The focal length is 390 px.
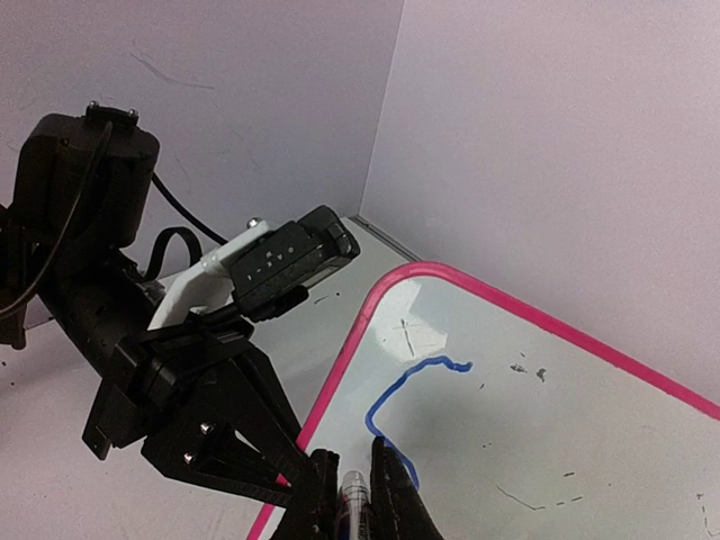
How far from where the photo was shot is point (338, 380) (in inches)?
6.34

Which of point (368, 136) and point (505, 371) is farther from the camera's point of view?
point (368, 136)

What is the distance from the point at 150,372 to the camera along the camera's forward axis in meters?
0.13

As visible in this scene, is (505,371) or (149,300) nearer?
(505,371)

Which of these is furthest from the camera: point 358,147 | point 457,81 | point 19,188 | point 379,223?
point 379,223

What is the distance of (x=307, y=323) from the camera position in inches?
19.41

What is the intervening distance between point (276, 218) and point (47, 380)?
42.7cm

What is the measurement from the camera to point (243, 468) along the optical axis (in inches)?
6.35

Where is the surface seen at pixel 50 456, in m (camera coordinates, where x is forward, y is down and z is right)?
(0.269, 0.182, -0.296)

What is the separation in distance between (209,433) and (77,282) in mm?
102

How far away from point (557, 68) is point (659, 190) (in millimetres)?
201

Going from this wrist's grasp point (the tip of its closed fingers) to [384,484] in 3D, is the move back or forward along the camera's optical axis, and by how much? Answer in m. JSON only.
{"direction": "back", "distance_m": 0.022}

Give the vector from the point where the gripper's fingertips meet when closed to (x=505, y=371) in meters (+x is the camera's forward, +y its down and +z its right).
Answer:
(0.047, -0.012, 0.058)

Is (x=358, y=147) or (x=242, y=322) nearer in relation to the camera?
(x=242, y=322)

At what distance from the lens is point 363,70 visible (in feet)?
1.89

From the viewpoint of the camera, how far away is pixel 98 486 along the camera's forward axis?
0.27 meters

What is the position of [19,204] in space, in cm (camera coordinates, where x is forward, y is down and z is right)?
(13.2, -3.1, -15.4)

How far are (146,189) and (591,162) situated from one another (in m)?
0.49

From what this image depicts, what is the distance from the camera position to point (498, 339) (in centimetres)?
14.3

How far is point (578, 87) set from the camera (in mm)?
394

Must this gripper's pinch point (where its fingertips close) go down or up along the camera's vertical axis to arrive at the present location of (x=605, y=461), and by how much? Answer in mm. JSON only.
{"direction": "down", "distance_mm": 28}

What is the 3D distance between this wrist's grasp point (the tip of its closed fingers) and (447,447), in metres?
0.07

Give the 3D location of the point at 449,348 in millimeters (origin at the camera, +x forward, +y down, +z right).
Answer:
(149, 31, 39)

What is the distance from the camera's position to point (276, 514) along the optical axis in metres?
0.17

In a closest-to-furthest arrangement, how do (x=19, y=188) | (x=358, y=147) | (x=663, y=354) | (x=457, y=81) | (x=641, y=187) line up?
(x=19, y=188), (x=641, y=187), (x=663, y=354), (x=457, y=81), (x=358, y=147)

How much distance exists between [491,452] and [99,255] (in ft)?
0.66

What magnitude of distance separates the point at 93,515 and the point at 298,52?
0.59 m
